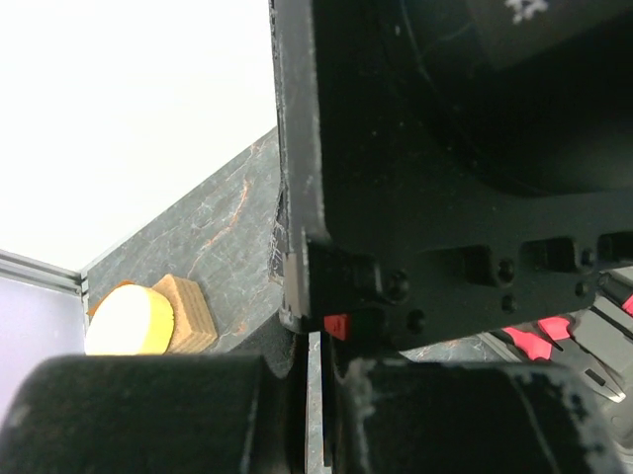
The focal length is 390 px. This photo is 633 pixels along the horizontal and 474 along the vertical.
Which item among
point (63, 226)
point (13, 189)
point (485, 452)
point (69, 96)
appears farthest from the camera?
point (63, 226)

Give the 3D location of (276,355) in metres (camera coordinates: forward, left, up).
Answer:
(0.078, 0.009, -0.024)

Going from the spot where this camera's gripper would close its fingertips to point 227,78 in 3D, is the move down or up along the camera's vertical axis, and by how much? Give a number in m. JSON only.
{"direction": "up", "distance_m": 0.243}

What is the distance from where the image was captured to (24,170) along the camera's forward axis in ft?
1.731

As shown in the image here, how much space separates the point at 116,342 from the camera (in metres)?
0.445

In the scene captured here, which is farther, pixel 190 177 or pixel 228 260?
pixel 190 177

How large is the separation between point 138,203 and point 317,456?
628 mm

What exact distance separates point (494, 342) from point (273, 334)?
0.988 ft

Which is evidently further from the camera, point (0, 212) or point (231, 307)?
point (0, 212)

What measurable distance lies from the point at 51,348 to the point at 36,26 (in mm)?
474

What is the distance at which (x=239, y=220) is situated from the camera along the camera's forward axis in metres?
0.558

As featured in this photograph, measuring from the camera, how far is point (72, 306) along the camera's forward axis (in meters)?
0.699

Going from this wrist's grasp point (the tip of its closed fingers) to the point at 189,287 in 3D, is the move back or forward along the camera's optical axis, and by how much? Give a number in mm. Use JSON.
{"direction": "forward", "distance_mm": 372}

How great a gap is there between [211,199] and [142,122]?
0.471 feet

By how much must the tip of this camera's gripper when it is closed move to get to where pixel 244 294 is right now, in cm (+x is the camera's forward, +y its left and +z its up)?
(35.6, 9.9, -5.4)

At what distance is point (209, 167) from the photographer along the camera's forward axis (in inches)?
24.70

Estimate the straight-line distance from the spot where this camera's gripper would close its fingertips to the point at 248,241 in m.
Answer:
0.401

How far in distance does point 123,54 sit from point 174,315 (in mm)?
325

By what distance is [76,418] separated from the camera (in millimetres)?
30

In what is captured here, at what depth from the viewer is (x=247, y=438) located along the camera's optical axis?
0.033 metres

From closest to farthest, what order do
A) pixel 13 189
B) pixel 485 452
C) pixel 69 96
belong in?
1. pixel 485 452
2. pixel 69 96
3. pixel 13 189

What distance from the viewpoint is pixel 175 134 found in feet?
1.882

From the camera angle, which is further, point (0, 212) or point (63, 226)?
point (63, 226)

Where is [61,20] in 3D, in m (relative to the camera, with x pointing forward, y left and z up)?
(0.420, 0.285, 0.239)

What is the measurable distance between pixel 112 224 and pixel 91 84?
25.4cm

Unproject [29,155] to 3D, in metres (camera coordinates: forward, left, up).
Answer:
(0.516, 0.395, 0.111)

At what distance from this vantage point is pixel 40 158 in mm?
524
